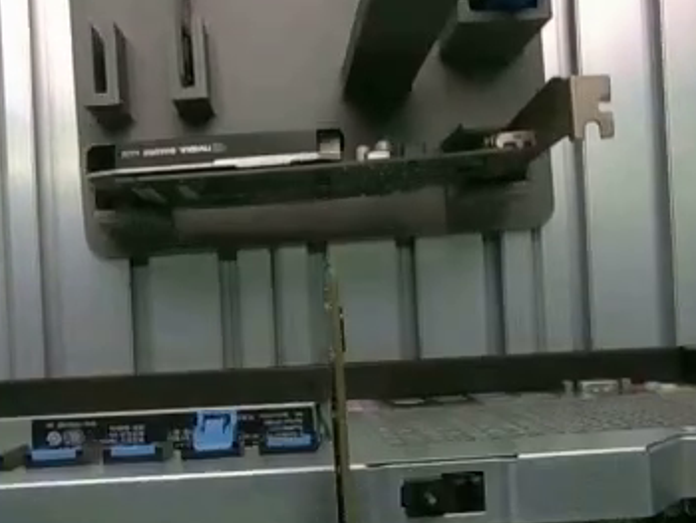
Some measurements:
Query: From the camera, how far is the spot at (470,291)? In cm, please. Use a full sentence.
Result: Seen from the camera, the spot at (470,291) lies at a depth of 35.6 cm.
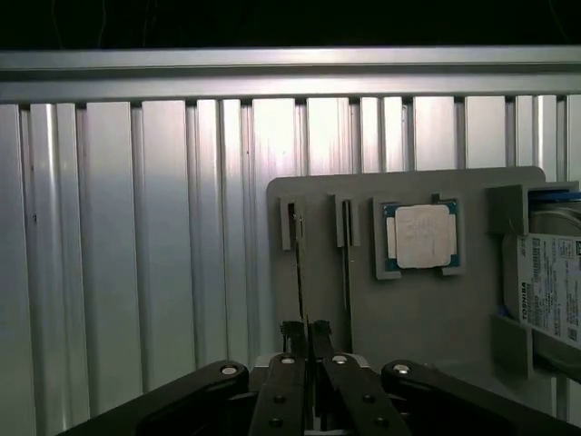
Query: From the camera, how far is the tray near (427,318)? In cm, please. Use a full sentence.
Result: Seen from the camera, the tray near (427,318) lies at a depth of 25.9 cm.
